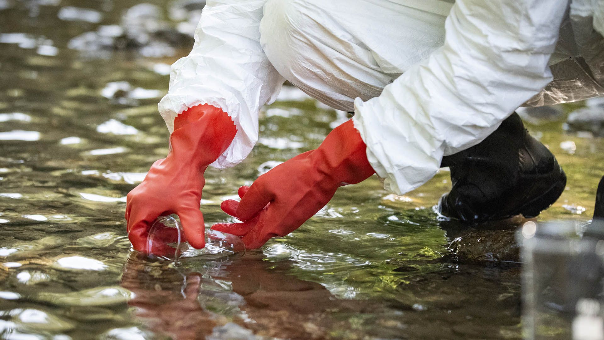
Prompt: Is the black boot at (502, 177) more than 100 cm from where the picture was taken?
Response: yes

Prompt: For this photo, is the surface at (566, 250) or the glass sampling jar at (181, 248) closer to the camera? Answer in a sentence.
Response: That would be the surface at (566, 250).

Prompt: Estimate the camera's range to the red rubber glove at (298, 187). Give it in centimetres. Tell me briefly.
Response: 127 cm from the camera.

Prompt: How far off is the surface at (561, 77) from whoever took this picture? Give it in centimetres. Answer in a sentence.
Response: The camera is 140 cm from the surface at (561, 77).

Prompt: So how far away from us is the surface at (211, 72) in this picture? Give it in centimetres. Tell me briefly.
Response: Roughly 136 cm from the viewpoint.

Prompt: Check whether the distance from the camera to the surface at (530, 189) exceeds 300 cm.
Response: no

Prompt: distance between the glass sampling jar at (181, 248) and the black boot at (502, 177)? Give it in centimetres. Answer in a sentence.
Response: They're about 51 cm apart.

